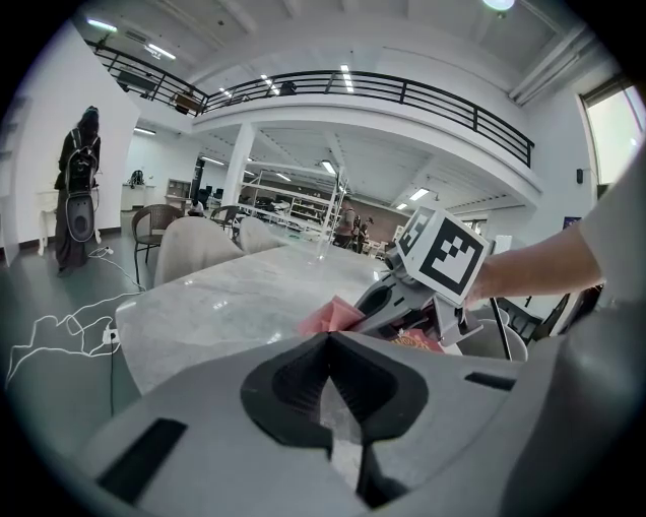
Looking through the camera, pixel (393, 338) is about sixteen centimetres away.
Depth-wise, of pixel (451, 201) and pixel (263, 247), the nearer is pixel (263, 247).
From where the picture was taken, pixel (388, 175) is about three hundred fifty-six centimetres away.
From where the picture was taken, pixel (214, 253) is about fifty-eight centimetres away.
